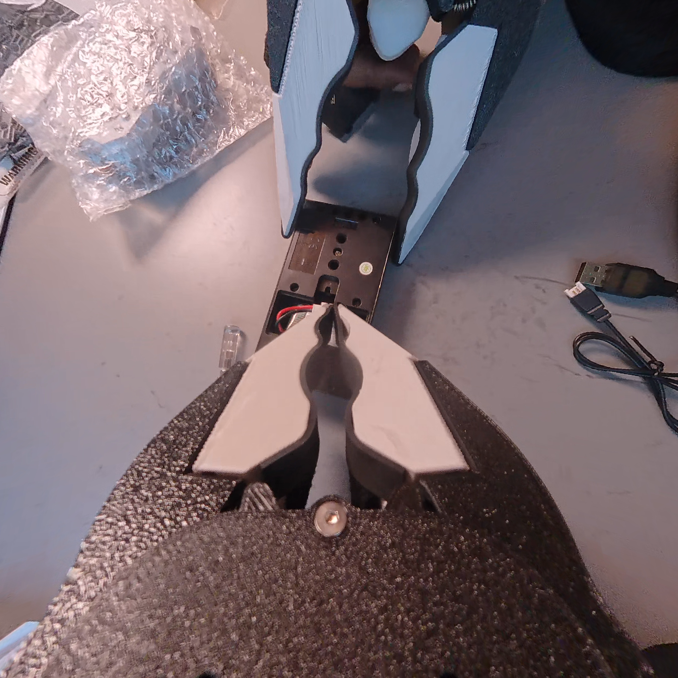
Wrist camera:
How far does the camera sit from point (160, 112)? Report lengths in centimeters. Answer: 17.5 centimeters
Check whether the distance from the camera to point (86, 605) exceeds 2 centimeters. Return a boolean. Answer: true
Is point (307, 560) located more distant from the camera compared to point (41, 436)? Return a boolean. Answer: false
